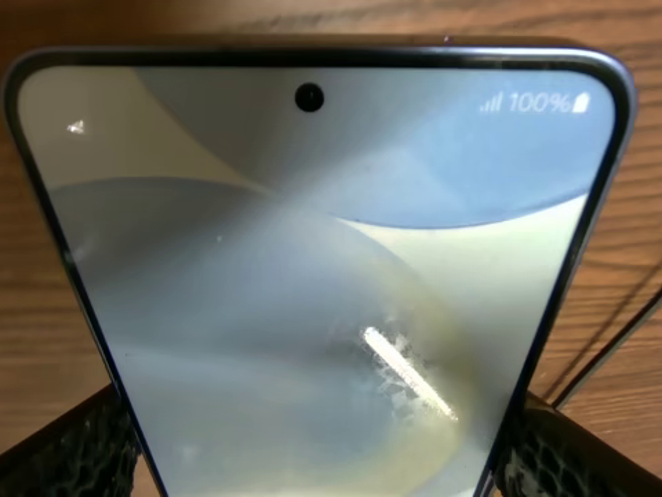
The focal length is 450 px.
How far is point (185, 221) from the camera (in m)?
0.06
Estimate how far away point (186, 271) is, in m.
0.07
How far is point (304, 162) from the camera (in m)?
0.06
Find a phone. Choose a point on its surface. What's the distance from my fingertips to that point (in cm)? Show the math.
Where the fingertips would meet: at (321, 408), depth ≈ 9.5 cm
Phone: at (320, 205), depth ≈ 5.8 cm
Forward = object depth - fingertip depth = 5.8 - 9.5 = -3.7 cm
Right of the fingertips ≈ 0.0 cm
Down from the fingertips ≈ -3.9 cm
Straight-line distance = sqrt(forward^2 + right^2 + down^2) = sqrt((-3.7)^2 + 0.0^2 + (-3.9)^2) = 5.4 cm
